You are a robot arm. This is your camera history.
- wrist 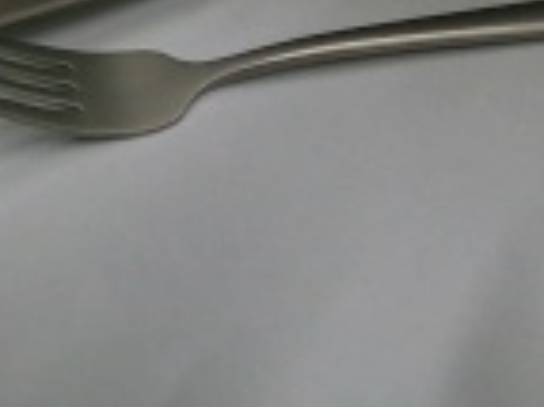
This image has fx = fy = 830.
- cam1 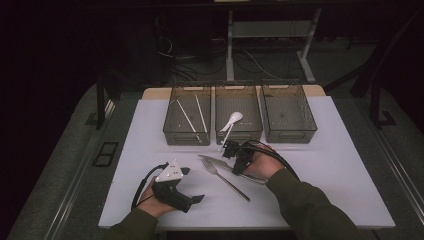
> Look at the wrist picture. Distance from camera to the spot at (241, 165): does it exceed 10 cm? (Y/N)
Y
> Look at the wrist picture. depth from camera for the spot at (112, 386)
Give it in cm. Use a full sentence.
The spot at (112, 386) appears at a camera distance of 13.7 cm.
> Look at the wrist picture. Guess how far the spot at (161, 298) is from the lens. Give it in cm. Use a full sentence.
The depth at the spot at (161, 298) is 14.8 cm.
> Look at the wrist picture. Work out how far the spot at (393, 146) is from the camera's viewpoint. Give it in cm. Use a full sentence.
The depth of the spot at (393, 146) is 17.4 cm.
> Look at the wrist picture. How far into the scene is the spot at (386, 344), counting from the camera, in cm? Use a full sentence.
The spot at (386, 344) is at a depth of 14.6 cm.
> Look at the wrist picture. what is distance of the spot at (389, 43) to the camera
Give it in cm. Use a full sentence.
Seen from the camera, the spot at (389, 43) lies at a depth of 18.8 cm.
